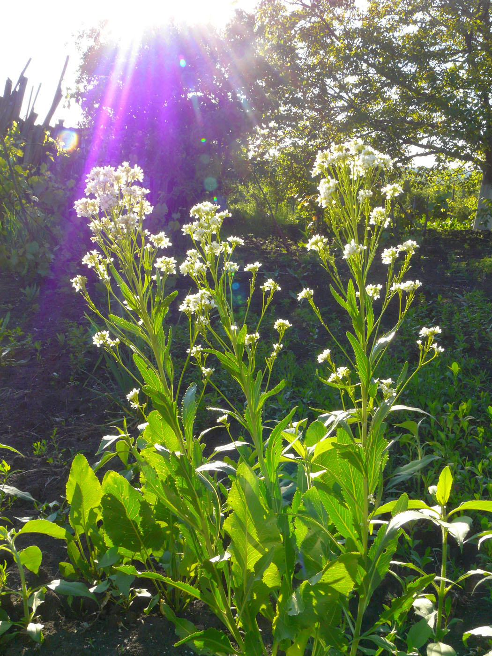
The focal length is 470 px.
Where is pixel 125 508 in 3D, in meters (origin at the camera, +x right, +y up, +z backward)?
(-0.41, -0.61, -1.59)

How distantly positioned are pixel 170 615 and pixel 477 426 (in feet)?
6.81

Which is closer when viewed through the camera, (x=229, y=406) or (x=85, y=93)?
(x=229, y=406)

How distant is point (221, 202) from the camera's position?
6.91 m

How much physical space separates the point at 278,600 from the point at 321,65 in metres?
10.3

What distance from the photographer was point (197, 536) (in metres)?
1.50

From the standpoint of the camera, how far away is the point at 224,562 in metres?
1.42

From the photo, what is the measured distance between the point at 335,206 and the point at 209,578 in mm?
1213

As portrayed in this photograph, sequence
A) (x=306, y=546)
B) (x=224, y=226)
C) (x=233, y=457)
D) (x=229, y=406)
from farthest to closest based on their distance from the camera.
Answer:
(x=224, y=226) → (x=229, y=406) → (x=233, y=457) → (x=306, y=546)

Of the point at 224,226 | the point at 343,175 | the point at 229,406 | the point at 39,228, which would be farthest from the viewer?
the point at 224,226

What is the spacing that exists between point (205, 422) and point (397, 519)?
189 centimetres

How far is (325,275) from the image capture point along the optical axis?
216 inches

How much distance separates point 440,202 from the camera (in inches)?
321

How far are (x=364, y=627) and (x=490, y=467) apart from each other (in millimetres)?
1081

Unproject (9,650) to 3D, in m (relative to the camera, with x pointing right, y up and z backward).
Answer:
(-0.78, -1.06, -1.54)

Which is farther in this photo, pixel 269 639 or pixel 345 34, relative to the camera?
pixel 345 34

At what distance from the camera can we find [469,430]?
2.66 m

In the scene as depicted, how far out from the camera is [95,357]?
13.0ft

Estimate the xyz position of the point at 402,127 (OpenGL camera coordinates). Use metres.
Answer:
(2.95, 3.79, -8.83)

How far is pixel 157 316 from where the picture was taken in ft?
4.63

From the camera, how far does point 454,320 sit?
3.92 m

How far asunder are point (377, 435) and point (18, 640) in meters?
1.40

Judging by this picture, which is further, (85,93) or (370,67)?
(370,67)
